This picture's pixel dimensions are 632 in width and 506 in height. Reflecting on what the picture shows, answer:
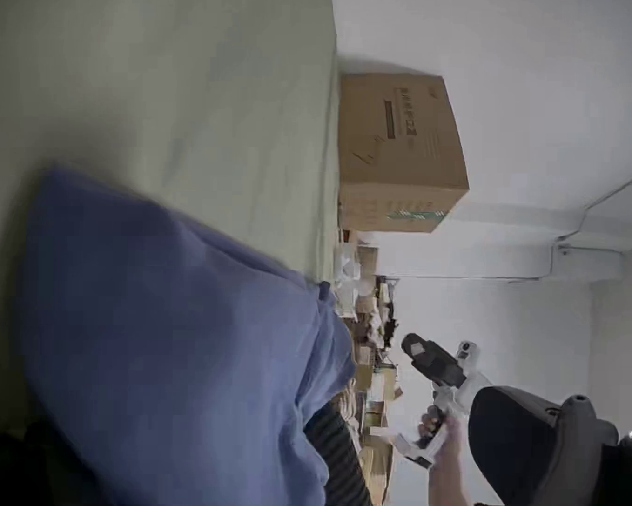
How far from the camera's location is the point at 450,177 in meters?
0.863

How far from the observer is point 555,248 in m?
2.460

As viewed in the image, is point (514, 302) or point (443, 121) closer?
point (443, 121)

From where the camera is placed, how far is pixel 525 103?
3.127 feet

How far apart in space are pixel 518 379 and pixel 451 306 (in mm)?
1467

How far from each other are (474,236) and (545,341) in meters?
1.980

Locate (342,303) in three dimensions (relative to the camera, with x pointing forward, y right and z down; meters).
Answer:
(0.956, 0.096, 0.186)

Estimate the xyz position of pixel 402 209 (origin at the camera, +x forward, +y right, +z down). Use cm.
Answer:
(107.0, 36.5, -18.7)

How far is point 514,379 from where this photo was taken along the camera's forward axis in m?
2.609

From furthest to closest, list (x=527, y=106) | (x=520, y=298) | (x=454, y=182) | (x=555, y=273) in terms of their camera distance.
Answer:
(x=520, y=298) > (x=555, y=273) > (x=527, y=106) > (x=454, y=182)

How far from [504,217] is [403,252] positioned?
128.6 cm

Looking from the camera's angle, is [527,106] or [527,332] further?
[527,332]

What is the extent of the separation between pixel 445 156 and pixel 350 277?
591mm

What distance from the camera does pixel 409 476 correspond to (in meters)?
2.379

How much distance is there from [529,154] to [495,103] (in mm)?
594

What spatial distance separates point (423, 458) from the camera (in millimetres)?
343

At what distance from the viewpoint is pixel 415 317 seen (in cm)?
315.1

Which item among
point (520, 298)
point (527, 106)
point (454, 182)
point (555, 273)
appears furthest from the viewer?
point (520, 298)

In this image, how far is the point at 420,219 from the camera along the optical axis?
116.5 cm

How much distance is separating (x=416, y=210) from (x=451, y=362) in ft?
2.703

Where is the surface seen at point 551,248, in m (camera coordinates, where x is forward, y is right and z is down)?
(2.626, 3.143, -0.105)

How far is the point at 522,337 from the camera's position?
2732mm

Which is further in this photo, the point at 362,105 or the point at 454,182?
the point at 362,105
